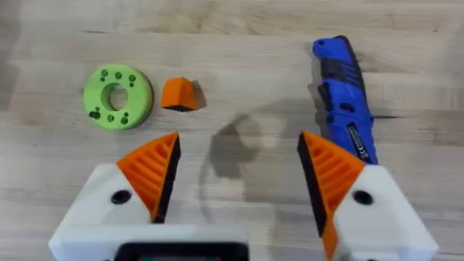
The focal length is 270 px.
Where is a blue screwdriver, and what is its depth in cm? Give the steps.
Location: (345, 98)
Edges: (325, 107), (366, 97)
Span in the image = sqrt((366 - 325)^2 + (107 - 97)^2) = 42 px
Real span: about 4.8 cm
Distance = focal length * real span / span in the image = 270 * 4.8 / 42 = 30.9 cm
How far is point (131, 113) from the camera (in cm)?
35.0
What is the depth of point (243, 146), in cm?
36.0
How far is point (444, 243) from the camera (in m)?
0.343
